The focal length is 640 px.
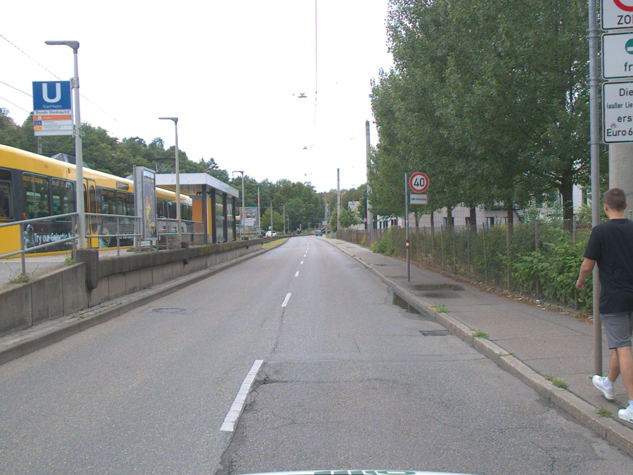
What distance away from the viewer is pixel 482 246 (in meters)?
18.0

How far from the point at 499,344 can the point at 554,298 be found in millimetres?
4657

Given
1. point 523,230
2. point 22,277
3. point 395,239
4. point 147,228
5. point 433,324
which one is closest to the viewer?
point 22,277

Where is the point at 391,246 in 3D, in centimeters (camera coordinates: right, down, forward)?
(453, 50, 3819)

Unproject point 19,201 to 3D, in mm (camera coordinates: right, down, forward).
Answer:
(-6910, -808, 15040)

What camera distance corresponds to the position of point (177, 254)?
19.7 metres

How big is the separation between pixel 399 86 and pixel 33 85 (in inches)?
412

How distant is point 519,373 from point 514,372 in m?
0.27

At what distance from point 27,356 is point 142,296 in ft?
20.7

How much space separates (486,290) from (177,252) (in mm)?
9344

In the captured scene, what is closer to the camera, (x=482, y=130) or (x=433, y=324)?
(x=433, y=324)

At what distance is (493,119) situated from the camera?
15220 mm

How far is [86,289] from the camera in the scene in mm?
12215

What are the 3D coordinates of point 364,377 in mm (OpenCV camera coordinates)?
(537, 1484, 7121)

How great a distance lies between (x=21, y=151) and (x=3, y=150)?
101 cm

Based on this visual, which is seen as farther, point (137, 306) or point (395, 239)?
point (395, 239)

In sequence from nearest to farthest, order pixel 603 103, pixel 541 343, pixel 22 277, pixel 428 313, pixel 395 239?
pixel 603 103, pixel 541 343, pixel 22 277, pixel 428 313, pixel 395 239

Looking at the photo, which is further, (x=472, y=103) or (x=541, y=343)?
(x=472, y=103)

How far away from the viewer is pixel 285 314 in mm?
13077

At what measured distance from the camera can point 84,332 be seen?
1041 cm

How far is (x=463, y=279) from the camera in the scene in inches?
766

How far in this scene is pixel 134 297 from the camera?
47.6 ft

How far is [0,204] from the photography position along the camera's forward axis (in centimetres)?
1410
